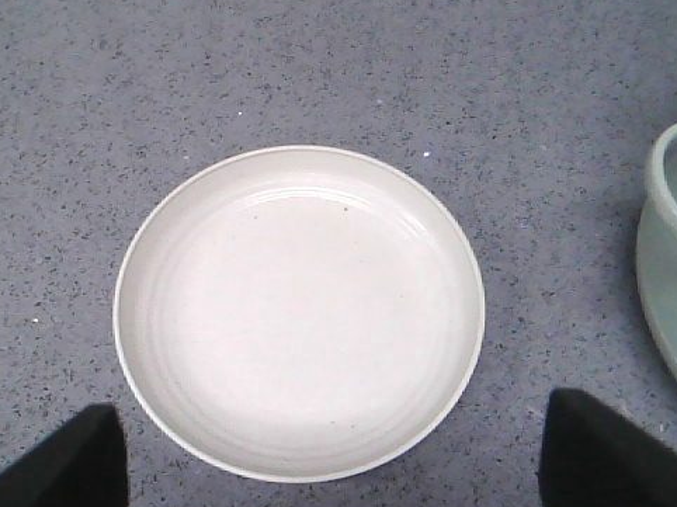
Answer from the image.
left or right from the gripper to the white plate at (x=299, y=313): left
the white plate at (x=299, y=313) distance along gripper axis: 246 millimeters
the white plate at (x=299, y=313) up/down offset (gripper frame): 92 millimeters down
